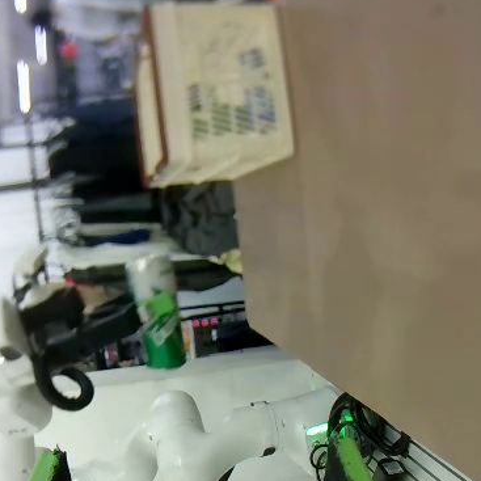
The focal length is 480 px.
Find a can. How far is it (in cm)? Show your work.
Pixel: (152, 286)
Opposite edges: (146, 256), (169, 369)
Span in the image = √((169 − 146)² + (369 − 256)²) = 115 px
Actual span ≈ 13.2 cm
Distance = focal length × actual span ÷ span in the image = 480 × 13.2 ÷ 115 = 55.1 cm
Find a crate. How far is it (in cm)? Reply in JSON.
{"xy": [214, 115], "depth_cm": 65.0}
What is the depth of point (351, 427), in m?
0.80
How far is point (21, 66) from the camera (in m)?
2.32
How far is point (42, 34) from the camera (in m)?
2.30
